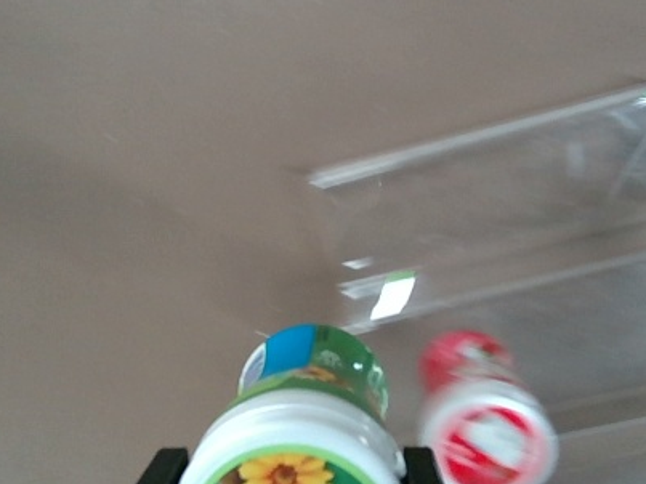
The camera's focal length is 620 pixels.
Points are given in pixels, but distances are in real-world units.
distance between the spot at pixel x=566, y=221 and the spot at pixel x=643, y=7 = 14.2 centimeters
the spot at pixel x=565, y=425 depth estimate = 41.0 centimeters
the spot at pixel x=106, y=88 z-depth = 42.5 centimeters
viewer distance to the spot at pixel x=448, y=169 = 41.6 centimeters
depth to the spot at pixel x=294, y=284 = 44.4 centimeters
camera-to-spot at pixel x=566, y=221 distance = 41.5 centimeters
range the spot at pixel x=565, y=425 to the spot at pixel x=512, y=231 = 13.6 centimeters
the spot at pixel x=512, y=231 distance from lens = 42.0 centimeters
